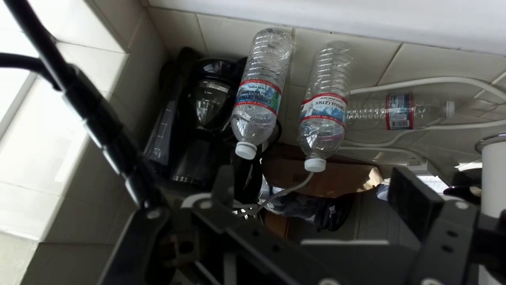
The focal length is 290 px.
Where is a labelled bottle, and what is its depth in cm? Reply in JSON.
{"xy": [266, 70], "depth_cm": 41.3}
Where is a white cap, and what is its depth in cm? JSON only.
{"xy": [245, 149], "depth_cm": 39.2}
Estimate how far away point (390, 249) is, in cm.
9.3
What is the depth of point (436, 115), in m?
0.47
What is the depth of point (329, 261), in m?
0.09
